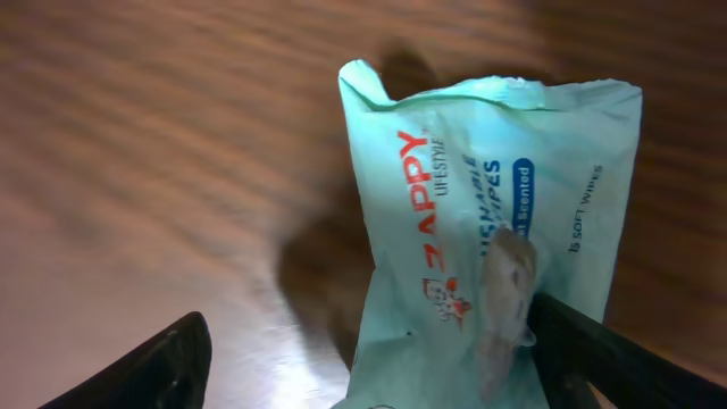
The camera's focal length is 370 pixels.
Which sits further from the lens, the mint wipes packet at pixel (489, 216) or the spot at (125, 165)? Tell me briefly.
The spot at (125, 165) sits farther back.

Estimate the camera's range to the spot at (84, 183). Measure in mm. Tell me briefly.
Roughly 138 millimetres.

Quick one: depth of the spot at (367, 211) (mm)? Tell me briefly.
I'd estimate 105 millimetres.

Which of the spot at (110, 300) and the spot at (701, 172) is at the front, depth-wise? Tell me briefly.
The spot at (701, 172), by the look of it.

